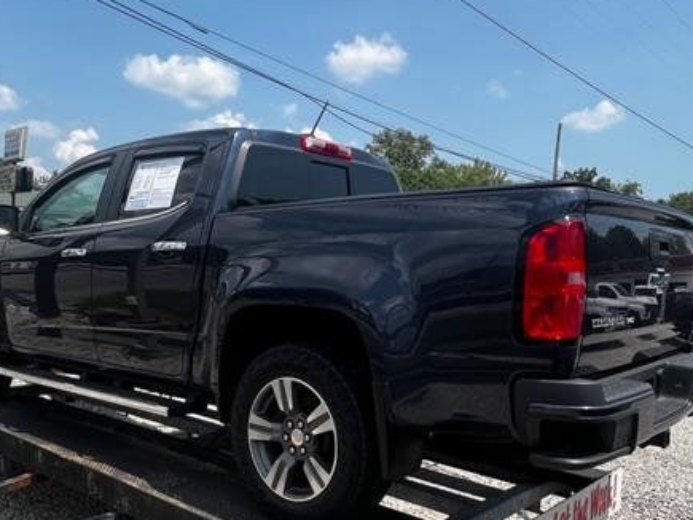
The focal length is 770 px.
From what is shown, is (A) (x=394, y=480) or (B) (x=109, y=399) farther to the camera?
(B) (x=109, y=399)

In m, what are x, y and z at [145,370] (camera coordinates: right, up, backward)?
(-1.05, -0.58, -3.97)

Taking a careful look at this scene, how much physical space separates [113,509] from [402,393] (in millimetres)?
1652

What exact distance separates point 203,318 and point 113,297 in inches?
30.3

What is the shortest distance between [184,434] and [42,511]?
37.8 inches

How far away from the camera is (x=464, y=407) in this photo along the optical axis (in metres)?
2.65

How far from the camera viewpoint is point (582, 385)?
251cm

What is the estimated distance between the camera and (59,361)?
470 centimetres

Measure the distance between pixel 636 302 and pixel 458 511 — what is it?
117 centimetres

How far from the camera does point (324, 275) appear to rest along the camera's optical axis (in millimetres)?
3009

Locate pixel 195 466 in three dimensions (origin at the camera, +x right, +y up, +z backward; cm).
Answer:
(-77, -104, -381)

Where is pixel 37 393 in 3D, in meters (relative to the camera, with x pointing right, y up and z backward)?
(-2.33, -1.00, -5.69)

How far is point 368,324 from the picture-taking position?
9.26 ft

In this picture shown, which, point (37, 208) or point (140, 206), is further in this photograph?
point (37, 208)

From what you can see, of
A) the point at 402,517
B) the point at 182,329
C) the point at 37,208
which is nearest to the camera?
the point at 402,517

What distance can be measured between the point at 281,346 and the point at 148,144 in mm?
1782

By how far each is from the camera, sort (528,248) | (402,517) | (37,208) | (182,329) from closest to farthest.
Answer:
(528,248) < (402,517) < (182,329) < (37,208)

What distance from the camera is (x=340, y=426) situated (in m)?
2.91

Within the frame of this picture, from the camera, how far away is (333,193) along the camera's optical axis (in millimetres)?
4517

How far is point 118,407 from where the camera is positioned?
4208mm

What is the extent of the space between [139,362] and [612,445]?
8.01 ft

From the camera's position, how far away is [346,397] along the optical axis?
2.91 meters

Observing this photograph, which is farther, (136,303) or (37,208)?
(37,208)
